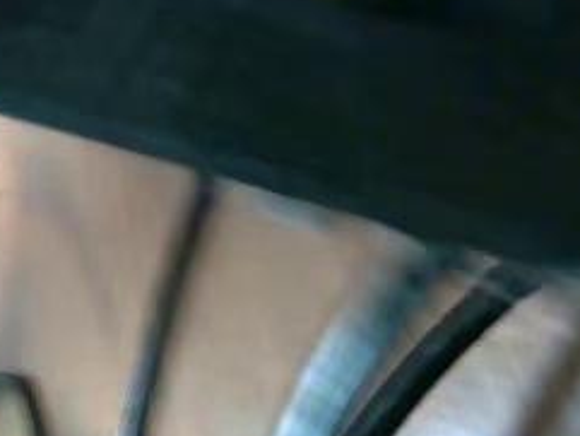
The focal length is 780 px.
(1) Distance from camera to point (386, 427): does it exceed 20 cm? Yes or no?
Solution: no
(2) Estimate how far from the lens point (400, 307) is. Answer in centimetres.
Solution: 12.4
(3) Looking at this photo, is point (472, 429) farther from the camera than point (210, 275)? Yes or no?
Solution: no
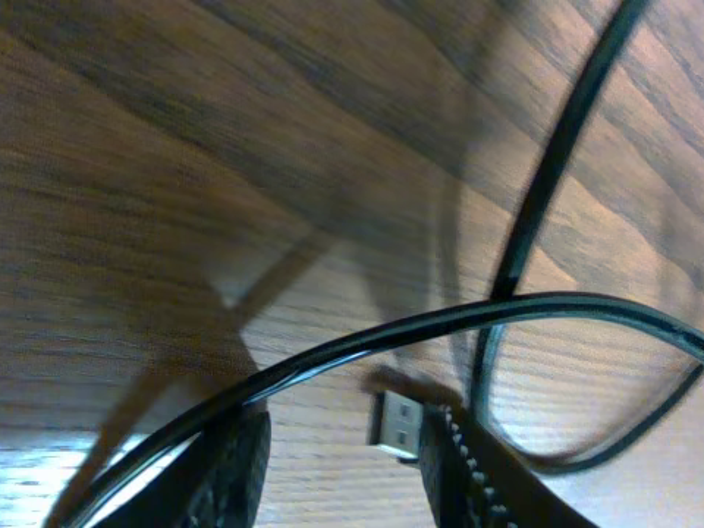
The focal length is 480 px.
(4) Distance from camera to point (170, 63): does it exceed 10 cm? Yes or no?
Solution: no
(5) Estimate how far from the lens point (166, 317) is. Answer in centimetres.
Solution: 7.9
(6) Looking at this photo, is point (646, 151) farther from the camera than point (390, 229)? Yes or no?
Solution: yes
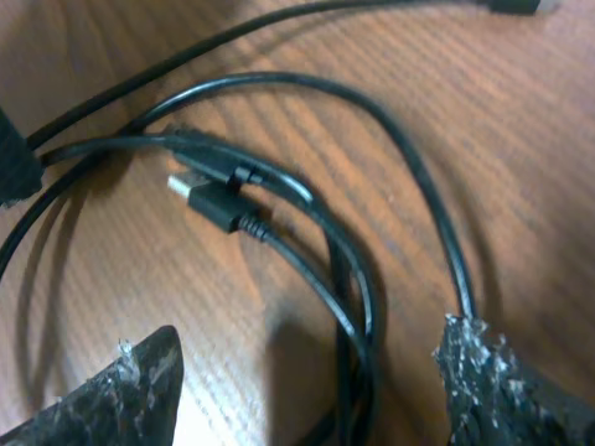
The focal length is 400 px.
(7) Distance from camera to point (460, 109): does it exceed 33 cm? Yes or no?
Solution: no
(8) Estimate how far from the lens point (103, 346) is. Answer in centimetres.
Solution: 13.5
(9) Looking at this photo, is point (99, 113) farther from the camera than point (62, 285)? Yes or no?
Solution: yes
